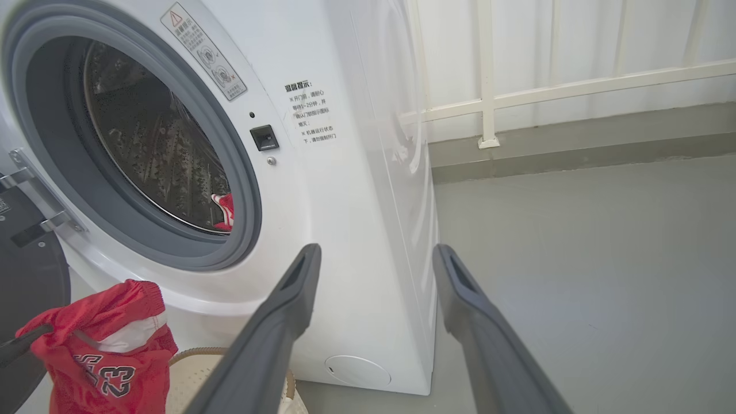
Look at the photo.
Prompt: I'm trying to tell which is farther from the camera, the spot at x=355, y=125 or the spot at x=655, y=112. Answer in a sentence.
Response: Between the spot at x=355, y=125 and the spot at x=655, y=112, the one lying at greater depth is the spot at x=655, y=112.

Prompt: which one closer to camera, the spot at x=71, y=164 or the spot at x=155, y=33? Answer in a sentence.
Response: Between the spot at x=71, y=164 and the spot at x=155, y=33, the one that comes first in depth is the spot at x=155, y=33.

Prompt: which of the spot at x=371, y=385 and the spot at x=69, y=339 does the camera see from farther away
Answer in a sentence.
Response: Of the two, the spot at x=371, y=385 and the spot at x=69, y=339, the farther is the spot at x=371, y=385.

